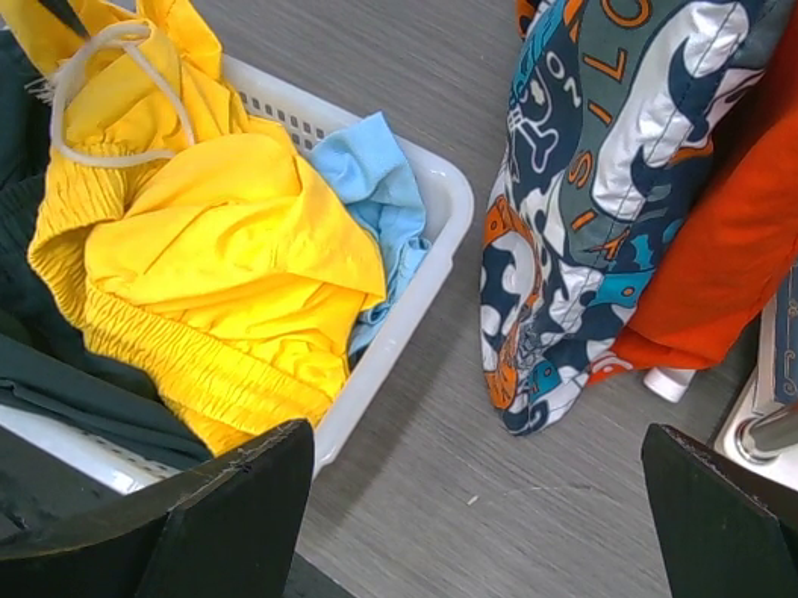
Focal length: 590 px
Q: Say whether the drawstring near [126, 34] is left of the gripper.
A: Yes
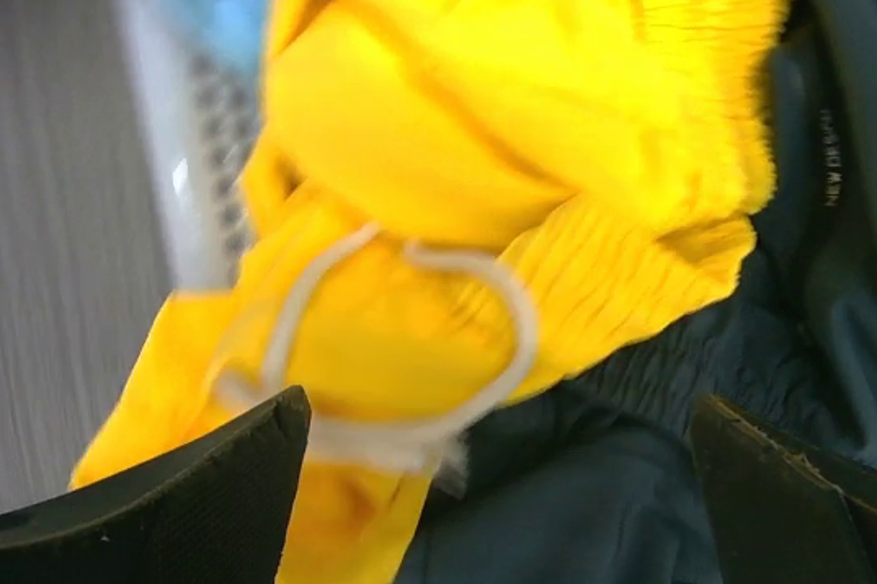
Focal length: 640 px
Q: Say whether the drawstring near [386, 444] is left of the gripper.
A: Yes
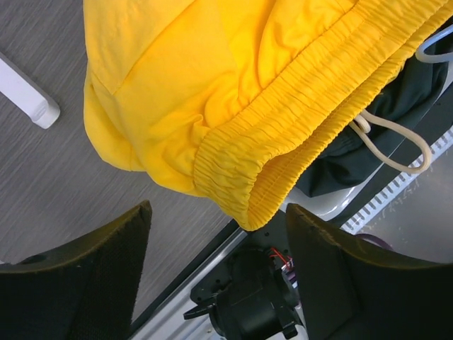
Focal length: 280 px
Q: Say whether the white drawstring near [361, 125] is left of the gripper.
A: No
